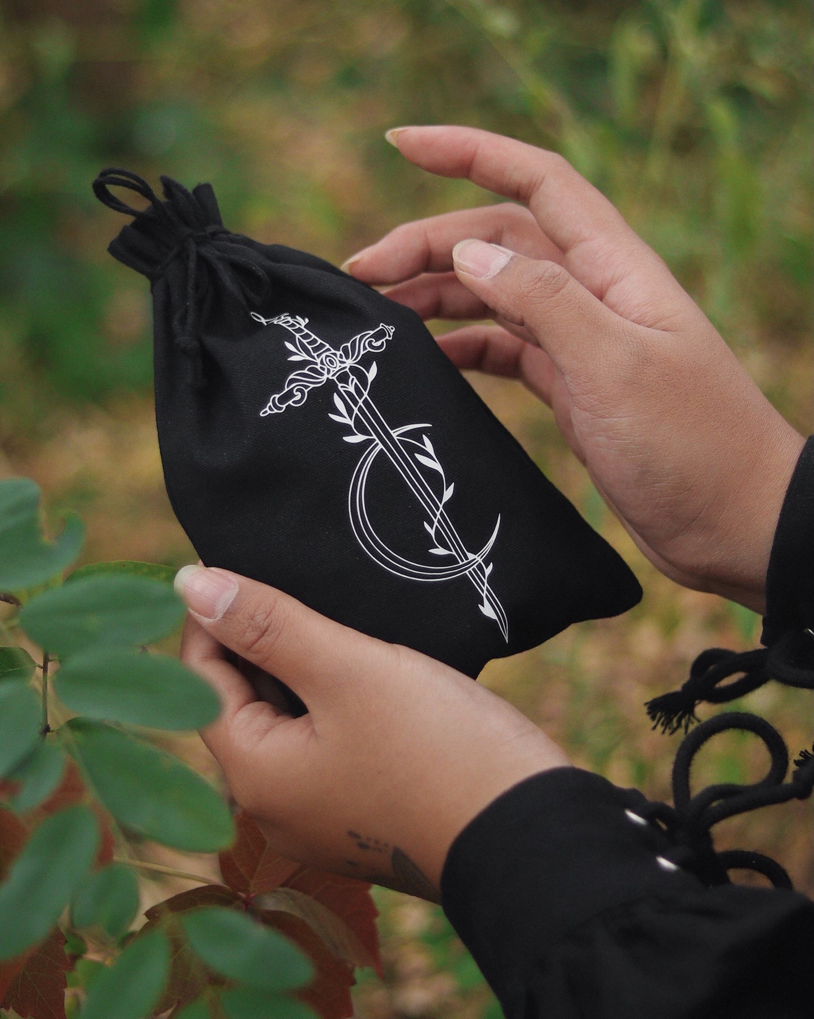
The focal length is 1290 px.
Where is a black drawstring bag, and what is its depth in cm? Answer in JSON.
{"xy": [346, 446], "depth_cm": 43.4}
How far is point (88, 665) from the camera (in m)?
0.289
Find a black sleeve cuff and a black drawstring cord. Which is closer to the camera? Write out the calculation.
Black sleeve cuff: at (551, 867), depth ≈ 34.7 cm
Black drawstring cord: at (192, 248), depth ≈ 45.5 cm
Compare the depths: 34.7 < 45.5
Closer to the camera: black sleeve cuff
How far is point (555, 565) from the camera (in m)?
0.450
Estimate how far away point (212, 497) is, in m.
0.432
